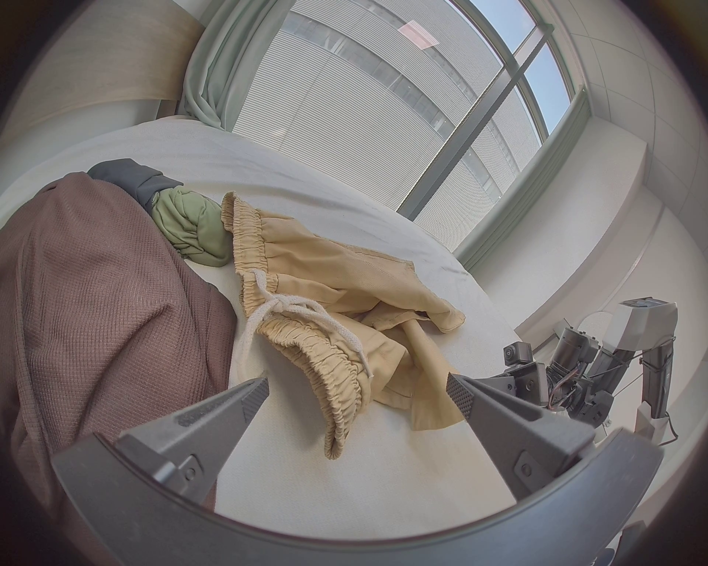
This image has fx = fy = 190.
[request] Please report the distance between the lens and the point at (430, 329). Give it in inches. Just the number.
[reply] 14
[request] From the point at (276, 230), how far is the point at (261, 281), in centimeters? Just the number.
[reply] 6
